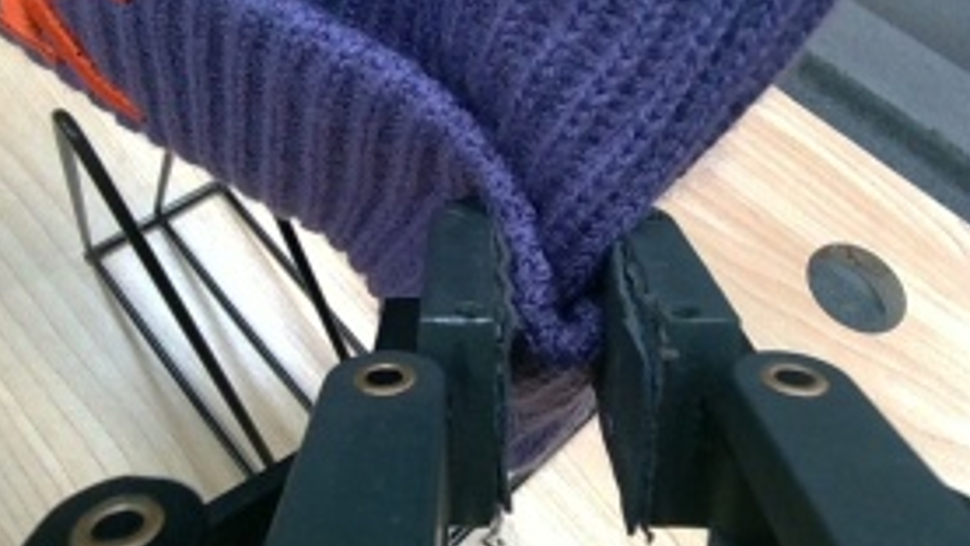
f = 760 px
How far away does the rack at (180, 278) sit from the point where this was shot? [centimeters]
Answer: 32.6 cm.
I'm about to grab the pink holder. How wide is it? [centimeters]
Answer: I can't find the pink holder in this picture.
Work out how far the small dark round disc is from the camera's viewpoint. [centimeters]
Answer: That's 37.2 cm.
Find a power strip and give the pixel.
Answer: I don't see the power strip anywhere in the frame.
